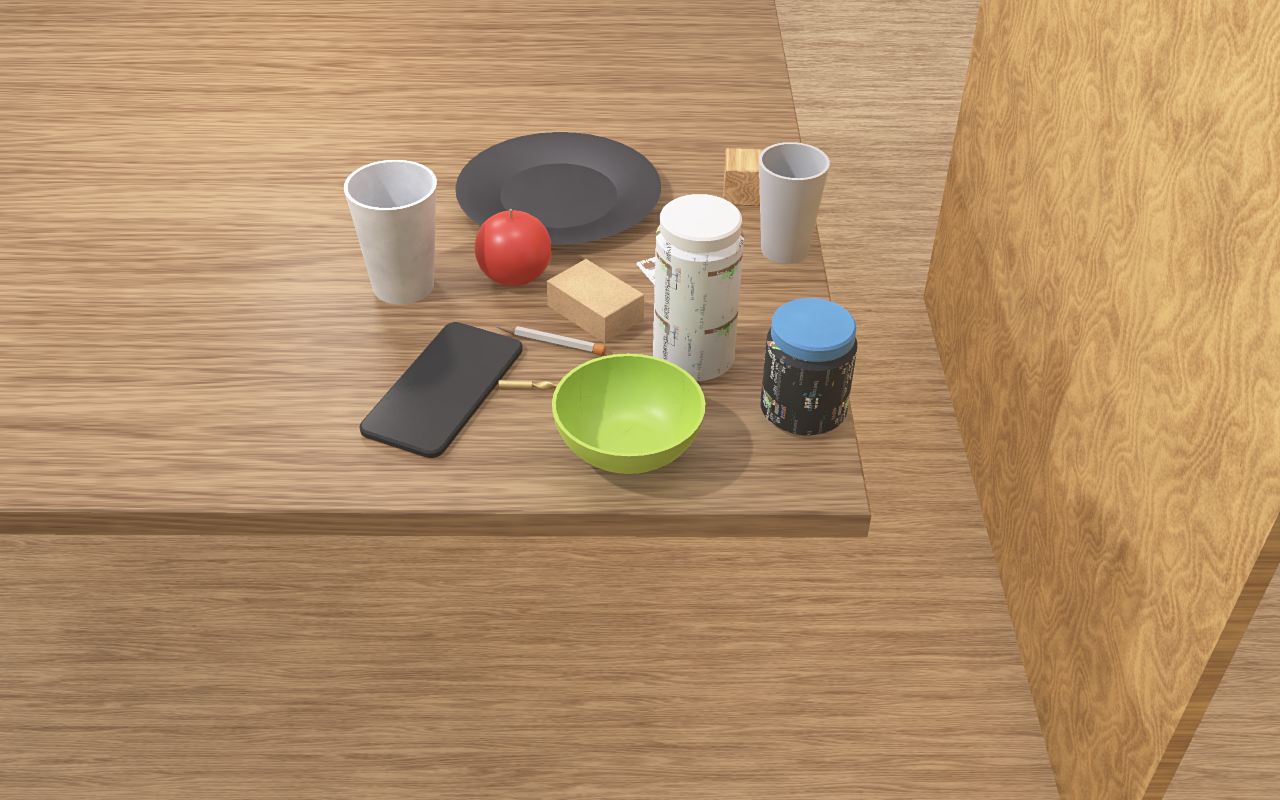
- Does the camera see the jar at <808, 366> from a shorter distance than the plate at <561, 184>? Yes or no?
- Yes.
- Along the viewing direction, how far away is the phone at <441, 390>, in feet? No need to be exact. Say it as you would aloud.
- Four feet.
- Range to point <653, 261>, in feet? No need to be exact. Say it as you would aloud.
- Four feet.
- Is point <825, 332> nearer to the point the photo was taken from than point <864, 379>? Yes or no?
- Yes.
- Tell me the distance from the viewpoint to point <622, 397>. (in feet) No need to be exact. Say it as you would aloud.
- Four feet.
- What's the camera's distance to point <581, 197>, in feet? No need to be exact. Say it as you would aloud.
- Five feet.
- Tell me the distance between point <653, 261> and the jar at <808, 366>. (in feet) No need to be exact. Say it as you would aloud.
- One foot.
